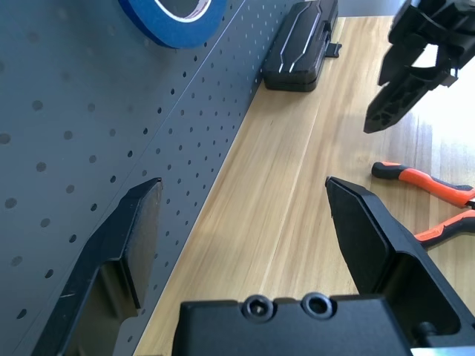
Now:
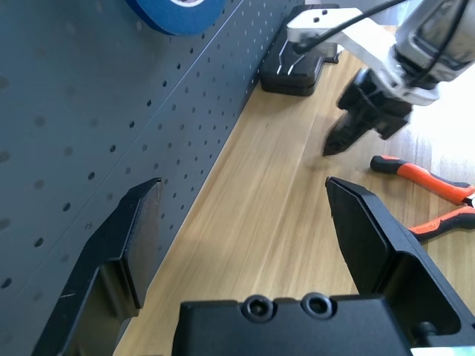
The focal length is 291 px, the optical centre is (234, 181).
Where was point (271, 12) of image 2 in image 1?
[270, 12]
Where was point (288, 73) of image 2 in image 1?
[289, 71]
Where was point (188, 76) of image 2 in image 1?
[194, 83]
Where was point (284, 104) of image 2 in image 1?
[287, 101]
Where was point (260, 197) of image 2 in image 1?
[268, 191]
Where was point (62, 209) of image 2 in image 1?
[90, 209]
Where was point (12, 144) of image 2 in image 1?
[48, 155]
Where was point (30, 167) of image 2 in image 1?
[63, 174]
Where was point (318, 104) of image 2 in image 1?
[319, 98]
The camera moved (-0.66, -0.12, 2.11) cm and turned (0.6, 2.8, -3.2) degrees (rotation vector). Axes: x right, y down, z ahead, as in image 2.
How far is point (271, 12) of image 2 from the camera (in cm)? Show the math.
Match in image 1: (270, 12)
Lens distortion: small
With the camera's turn undone = (270, 12) rotated by (-0.6, -2.8, 3.2) degrees = (265, 19)
Parallax in y = 19 - 12 = 7 px, too small to triangulate
Depth ≈ 43.3 cm
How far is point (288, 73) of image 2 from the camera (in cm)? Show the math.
Match in image 1: (289, 71)
Lens distortion: small
With the camera's turn undone = (289, 71) rotated by (-0.6, -2.8, 3.2) degrees = (280, 78)
Parallax in x = 280 - 288 = -8 px, too small to triangulate
Depth ≈ 40.4 cm
